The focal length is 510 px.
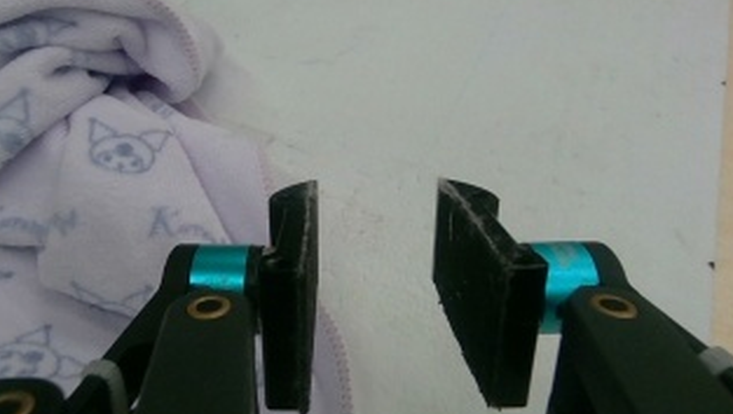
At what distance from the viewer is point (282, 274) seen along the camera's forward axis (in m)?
0.073

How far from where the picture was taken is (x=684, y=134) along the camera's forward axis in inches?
10.12

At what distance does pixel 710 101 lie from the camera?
0.272 m

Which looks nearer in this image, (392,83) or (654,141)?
(654,141)

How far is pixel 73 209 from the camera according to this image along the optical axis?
0.156 m

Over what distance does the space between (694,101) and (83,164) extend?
28.6cm

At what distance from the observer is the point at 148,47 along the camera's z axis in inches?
7.52

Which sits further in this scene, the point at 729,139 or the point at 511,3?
the point at 511,3

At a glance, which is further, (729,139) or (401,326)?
(729,139)

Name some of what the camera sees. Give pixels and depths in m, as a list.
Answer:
- towel [5,160]: 0.164 m

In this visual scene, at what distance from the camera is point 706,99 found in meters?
0.273

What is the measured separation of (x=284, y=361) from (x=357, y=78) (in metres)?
0.232

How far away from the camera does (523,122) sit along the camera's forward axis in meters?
0.263

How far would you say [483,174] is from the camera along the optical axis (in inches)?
9.44

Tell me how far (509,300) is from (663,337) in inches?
0.75

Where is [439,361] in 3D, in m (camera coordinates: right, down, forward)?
(0.025, 0.054, 0.182)

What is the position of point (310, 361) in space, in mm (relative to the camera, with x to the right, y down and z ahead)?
(-9, 25, 81)
